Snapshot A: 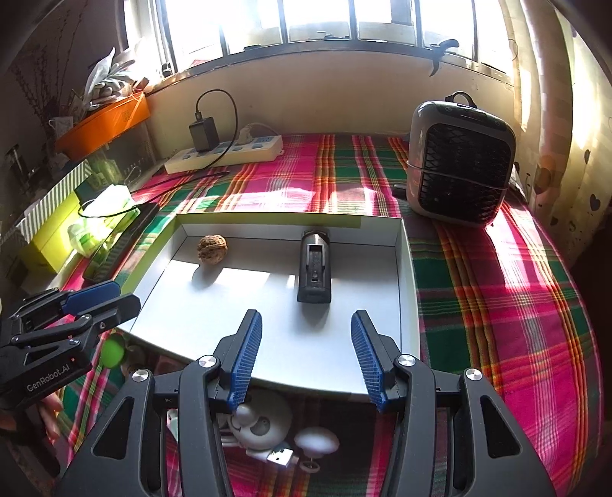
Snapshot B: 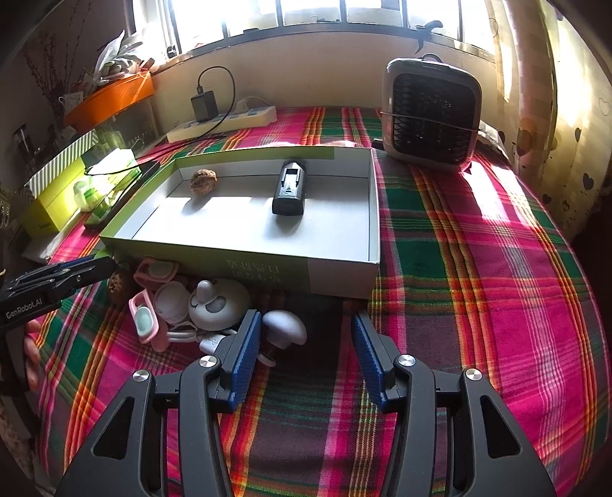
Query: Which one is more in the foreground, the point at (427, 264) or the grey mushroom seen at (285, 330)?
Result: Measured from the camera, the closer of the point at (427, 264) and the grey mushroom seen at (285, 330) is the grey mushroom seen at (285, 330).
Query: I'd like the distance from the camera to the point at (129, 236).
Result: Seen from the camera, the point at (129, 236) lies at a depth of 20.0 cm.
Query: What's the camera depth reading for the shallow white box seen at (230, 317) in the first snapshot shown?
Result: The range from the camera to the shallow white box seen at (230, 317) in the first snapshot shown is 18.3 cm.
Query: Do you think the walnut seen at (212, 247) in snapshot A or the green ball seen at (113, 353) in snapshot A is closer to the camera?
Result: Weighing the walnut seen at (212, 247) in snapshot A against the green ball seen at (113, 353) in snapshot A for camera distance, the nearer is the green ball.
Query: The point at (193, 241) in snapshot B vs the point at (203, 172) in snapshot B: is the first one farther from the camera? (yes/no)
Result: No.
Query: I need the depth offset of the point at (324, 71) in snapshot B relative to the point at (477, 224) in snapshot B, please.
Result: Measured from the camera, the point at (324, 71) in snapshot B sits behind the point at (477, 224) in snapshot B by 23.0 cm.
